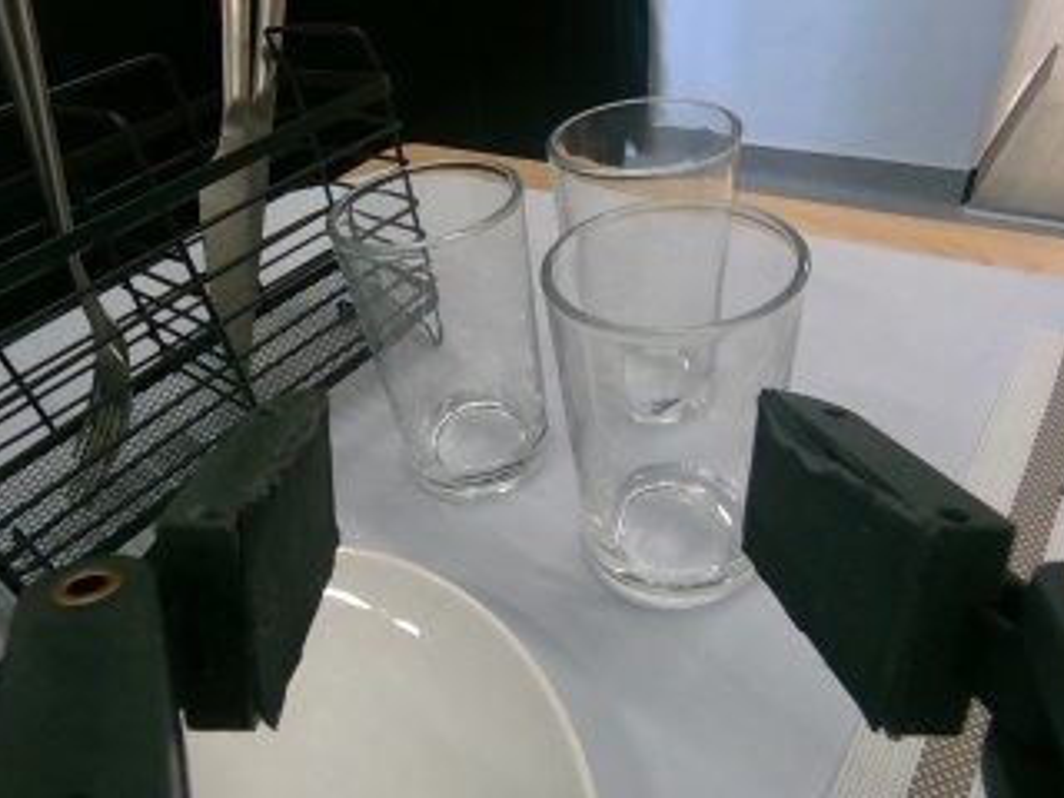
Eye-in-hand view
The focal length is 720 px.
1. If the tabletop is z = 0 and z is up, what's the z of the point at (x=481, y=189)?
0.098 metres
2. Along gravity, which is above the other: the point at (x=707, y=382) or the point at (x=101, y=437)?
the point at (x=707, y=382)
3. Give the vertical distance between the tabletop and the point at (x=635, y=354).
0.102 metres
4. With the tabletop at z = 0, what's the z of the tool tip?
0.125 metres
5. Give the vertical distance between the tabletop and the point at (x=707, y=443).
0.074 metres
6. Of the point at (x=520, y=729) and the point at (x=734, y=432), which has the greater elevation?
the point at (x=734, y=432)
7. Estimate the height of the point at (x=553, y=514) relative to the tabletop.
0.000 metres
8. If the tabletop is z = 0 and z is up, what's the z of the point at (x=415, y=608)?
0.019 metres
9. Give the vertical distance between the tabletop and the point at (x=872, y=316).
0.000 metres
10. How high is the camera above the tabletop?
0.205 metres
